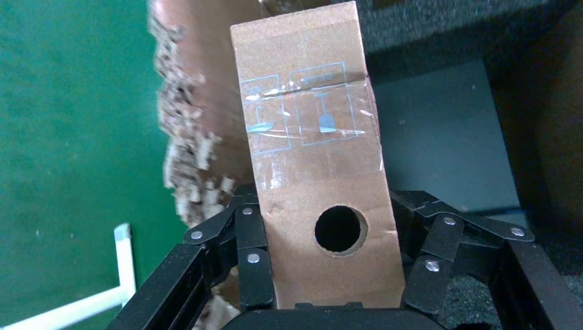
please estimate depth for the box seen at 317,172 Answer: 4.8 inches
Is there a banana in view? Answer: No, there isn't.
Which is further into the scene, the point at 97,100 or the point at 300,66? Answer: the point at 97,100
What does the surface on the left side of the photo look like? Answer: It is a plain green surface with a white line or strip on it near the bottom.
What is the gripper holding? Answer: It is holding a piece of brown cardboard with a round hole and blue printed markings.
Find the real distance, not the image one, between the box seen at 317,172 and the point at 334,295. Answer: 2.0 inches
